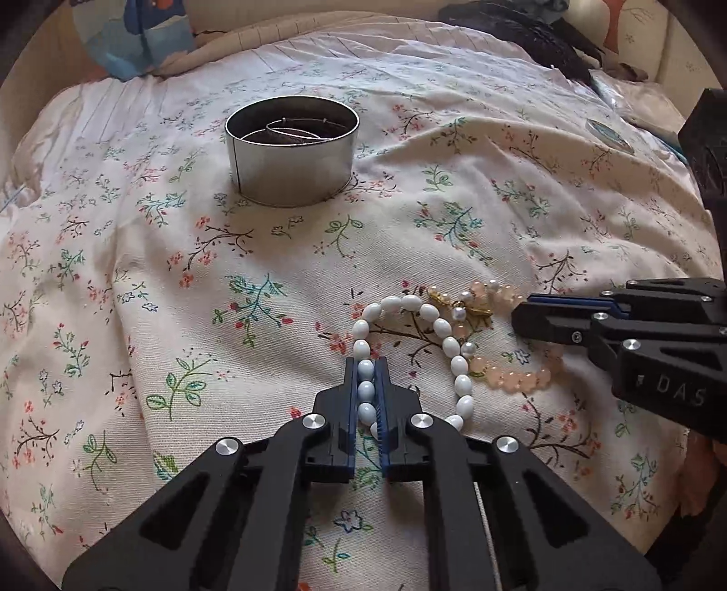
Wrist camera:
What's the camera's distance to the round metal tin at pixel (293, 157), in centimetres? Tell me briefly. The round metal tin at pixel (293, 157) is at a depth of 15.4cm.
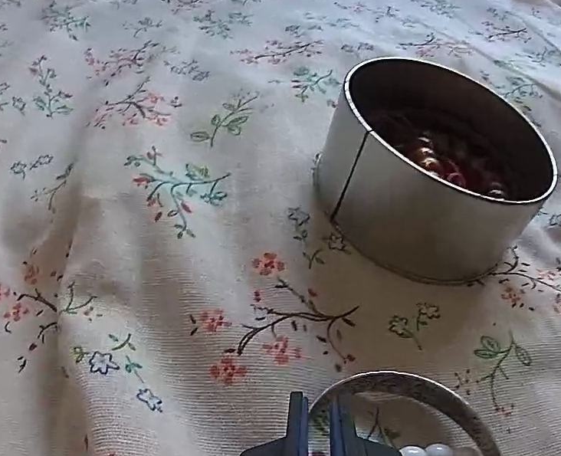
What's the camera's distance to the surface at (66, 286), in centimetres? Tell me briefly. The surface at (66, 286) is at a depth of 15.9cm.
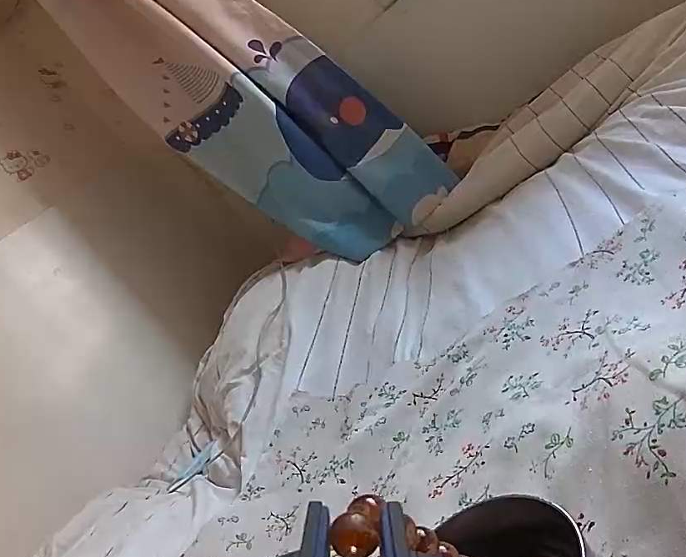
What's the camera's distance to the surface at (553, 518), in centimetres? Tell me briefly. The surface at (553, 518) is at a depth of 20.1cm.
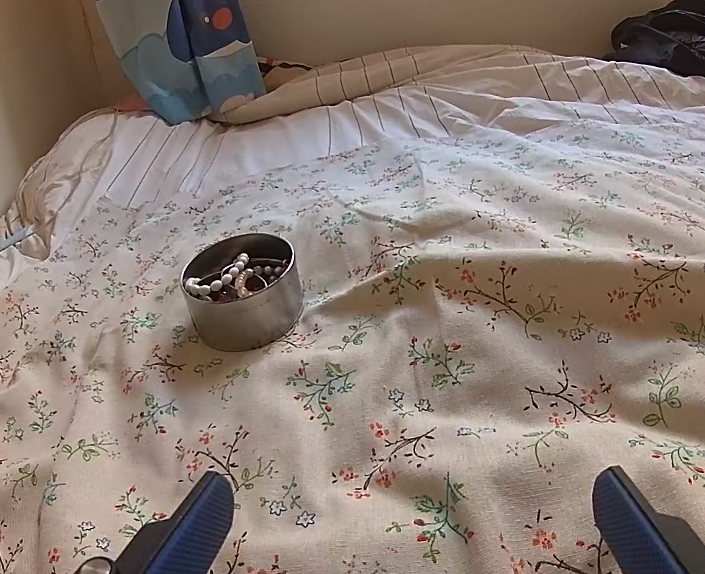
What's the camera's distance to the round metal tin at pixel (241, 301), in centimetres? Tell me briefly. The round metal tin at pixel (241, 301) is at a depth of 32.4cm.
